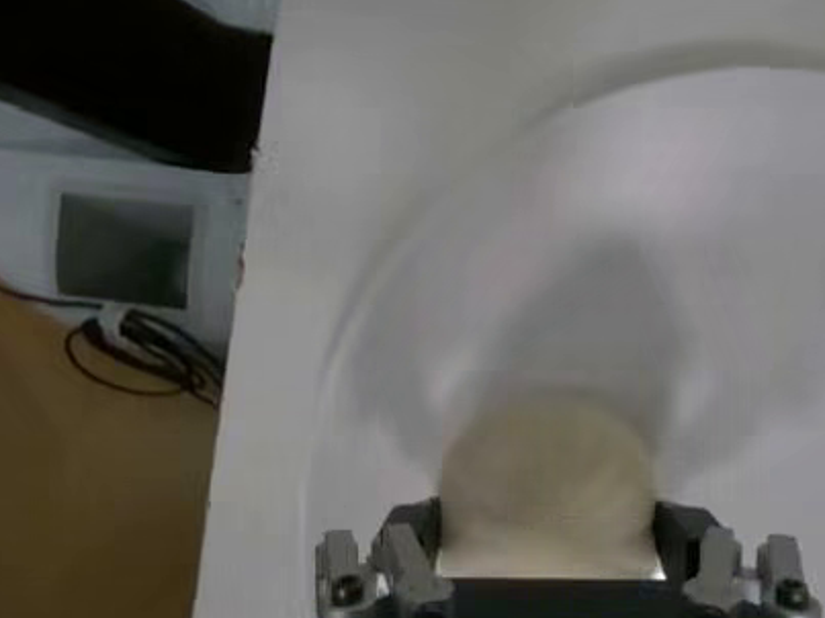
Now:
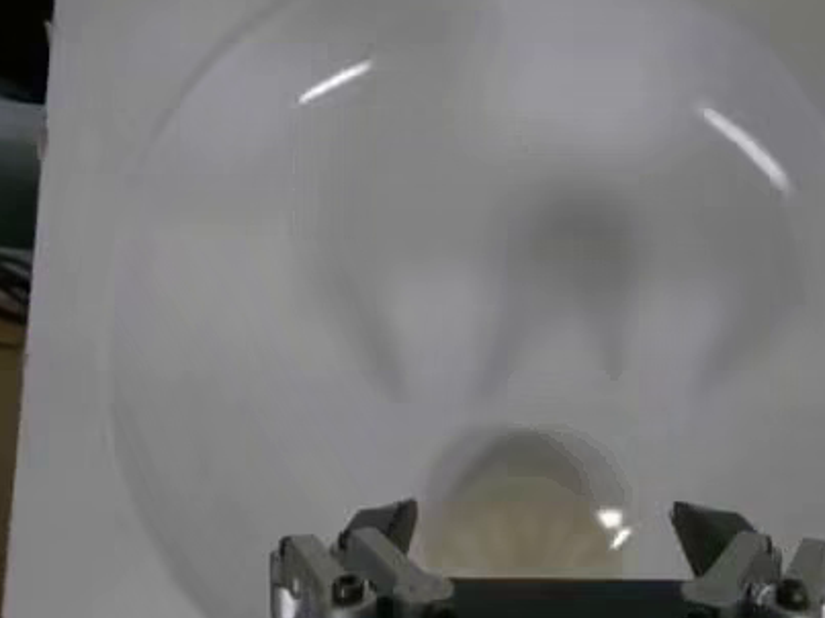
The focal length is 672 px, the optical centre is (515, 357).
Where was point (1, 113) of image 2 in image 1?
[153, 177]
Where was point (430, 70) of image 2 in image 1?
[669, 204]
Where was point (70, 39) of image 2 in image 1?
[275, 165]
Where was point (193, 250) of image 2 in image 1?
[397, 403]
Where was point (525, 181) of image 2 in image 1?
[771, 330]
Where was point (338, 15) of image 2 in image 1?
[572, 145]
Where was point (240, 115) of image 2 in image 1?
[458, 256]
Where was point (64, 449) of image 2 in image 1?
[244, 608]
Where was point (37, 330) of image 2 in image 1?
[224, 476]
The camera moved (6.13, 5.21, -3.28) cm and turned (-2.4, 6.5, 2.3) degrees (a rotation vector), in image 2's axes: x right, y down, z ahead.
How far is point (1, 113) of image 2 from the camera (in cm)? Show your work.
Same point in image 1: (153, 177)
Lens distortion: small
With the camera's turn undone = (153, 177) rotated by (2.4, -6.5, -2.3) degrees = (34, 150)
Parallax in y = 150 - 113 = 37 px
Pixels from centre = 150 - 357 = -207 px
Depth = (focal length × move down - pixels from centre × move ahead) / parallax = (672 × 5.21 - (-207) × (-3.28)) / 37 = (3501.12 - 678.96) / 37 = 2822.16 / 37 = 76.3 cm
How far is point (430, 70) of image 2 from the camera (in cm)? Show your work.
Same point in image 1: (669, 204)
Lens distortion: small
With the camera's turn undone = (669, 204) rotated by (2.4, -6.5, -2.3) degrees = (585, 173)
Parallax in x = 585 - 430 = 155 px
Pixels from centre = 585 - 515 = 70 px
Depth = (focal length × move right - pixels from centre × move ahead) / parallax = (672 × 6.13 - 70 × (-3.28)) / 155 = (4119.36 - (-229.6)) / 155 = 4348.96 / 155 = 28.1 cm
